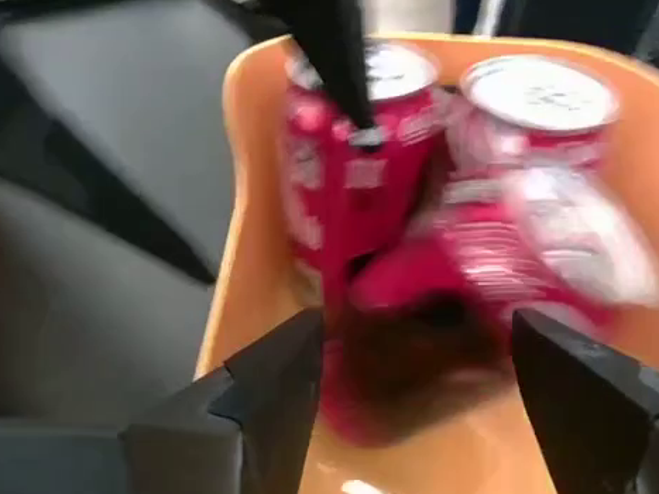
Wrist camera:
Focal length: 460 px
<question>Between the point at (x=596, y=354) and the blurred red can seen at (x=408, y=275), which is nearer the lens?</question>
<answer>The point at (x=596, y=354), it seems.</answer>
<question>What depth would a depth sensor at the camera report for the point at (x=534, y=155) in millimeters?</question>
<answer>About 156 millimeters from the camera.</answer>
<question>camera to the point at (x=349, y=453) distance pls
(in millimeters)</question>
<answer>The camera is 196 millimeters from the point at (x=349, y=453).</answer>
